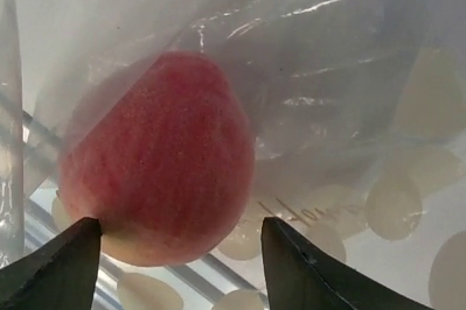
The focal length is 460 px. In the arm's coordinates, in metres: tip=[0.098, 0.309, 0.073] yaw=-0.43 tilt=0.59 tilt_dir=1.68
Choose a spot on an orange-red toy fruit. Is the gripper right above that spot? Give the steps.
Orange-red toy fruit: pixel (161, 170)
Where the gripper would land: (180, 225)
Offset right in the image ≈ -0.005 m
Offset up in the image ≈ 0.020 m
Image right, in the arm's axes = (cos(yaw), sin(yaw)) = (cos(-0.43), sin(-0.43)) = (0.909, -0.417)
Image up, in the arm's axes = (-sin(yaw), cos(yaw)) = (0.417, 0.909)
Move = offset right · image right + offset up · image up = -0.005 · (0.909, -0.417) + 0.020 · (0.417, 0.909) = (0.004, 0.020) m
Goal = tip + move = (0.098, 0.309) + (0.004, 0.020) = (0.102, 0.329) m
Distance to move = √(0.004² + 0.020²) = 0.02040 m
Lined up (within 0.02 m)? 0.02040 ≥ 0.02, so no
